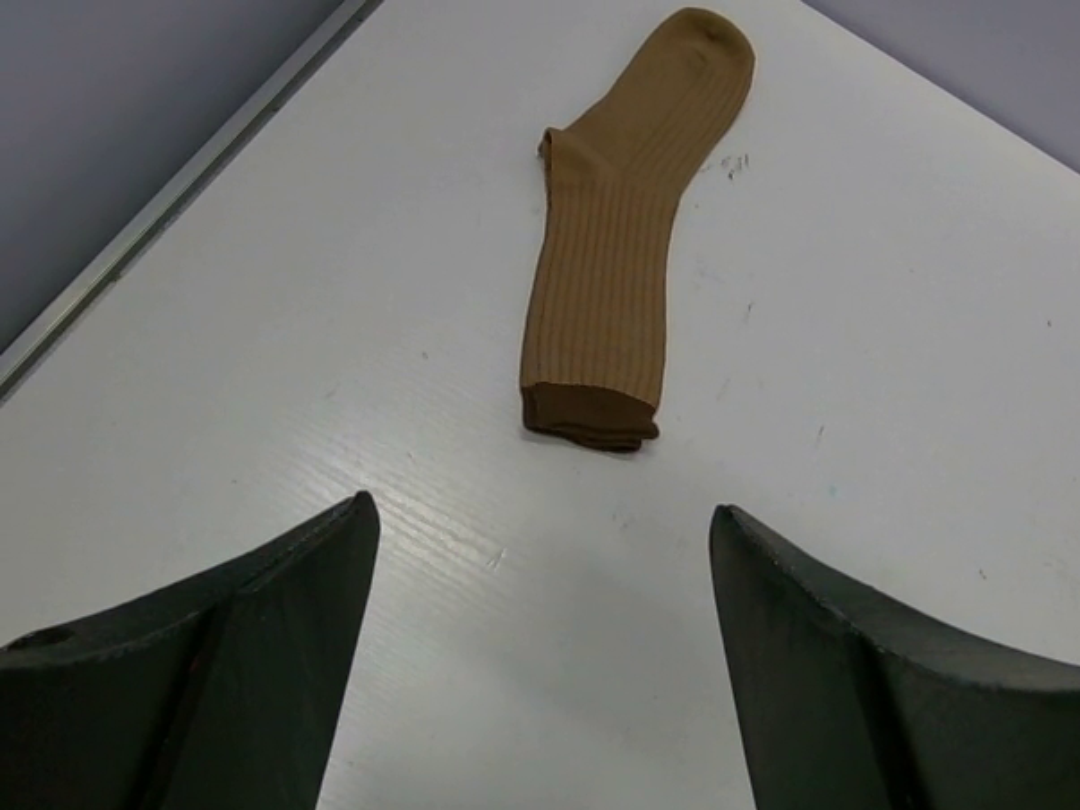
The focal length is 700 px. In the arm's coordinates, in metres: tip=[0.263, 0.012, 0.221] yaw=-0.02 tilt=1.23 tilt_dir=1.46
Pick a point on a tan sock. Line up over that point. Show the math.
Tan sock: pixel (622, 165)
Spot straight below the gripper: (457, 608)
Error right in the image ≈ 0.083 m
Error up in the image ≈ 0.267 m
Image right, in the arm's axes = (cos(yaw), sin(yaw)) = (cos(-0.02), sin(-0.02)) = (1.000, -0.020)
Image up, in the arm's axes = (-sin(yaw), cos(yaw)) = (0.020, 1.000)
Move = error right × image right + error up × image up = 0.083 × (1.000, -0.020) + 0.267 × (0.020, 1.000) = (0.088, 0.265) m
Target = tip + move = (0.263, 0.012) + (0.088, 0.265) = (0.351, 0.277) m
Distance to move = √(0.088² + 0.265²) = 0.279 m
Lined up already (within 0.02 m)? 0.279 ≥ 0.02, so no
